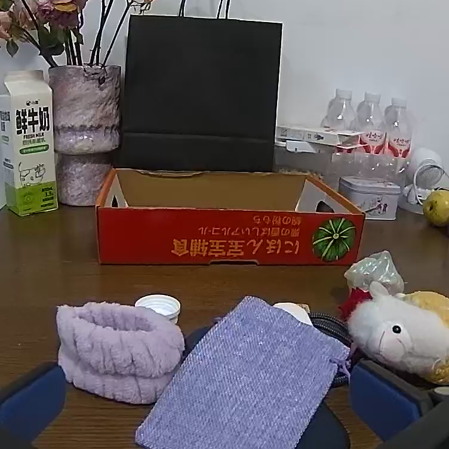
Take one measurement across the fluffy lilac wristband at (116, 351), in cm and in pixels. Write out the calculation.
Physical size ~ 6.9 cm
Edge pixels: (108, 399), (124, 305)
Size in pixels = sqrt((124 - 108)**2 + (399 - 305)**2) = 95 px
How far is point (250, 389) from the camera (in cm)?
26.9
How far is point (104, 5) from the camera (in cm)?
58.6
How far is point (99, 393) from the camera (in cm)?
29.5
